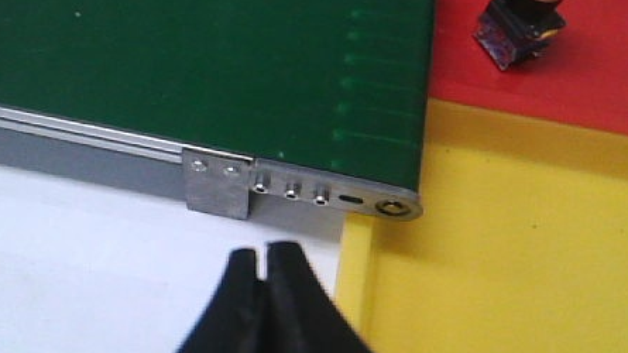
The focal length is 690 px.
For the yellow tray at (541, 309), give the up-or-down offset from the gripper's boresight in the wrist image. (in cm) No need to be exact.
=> 15 down
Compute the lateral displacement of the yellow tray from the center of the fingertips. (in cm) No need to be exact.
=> 14 to the right
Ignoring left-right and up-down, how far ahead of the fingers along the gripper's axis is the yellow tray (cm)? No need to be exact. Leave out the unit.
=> 20
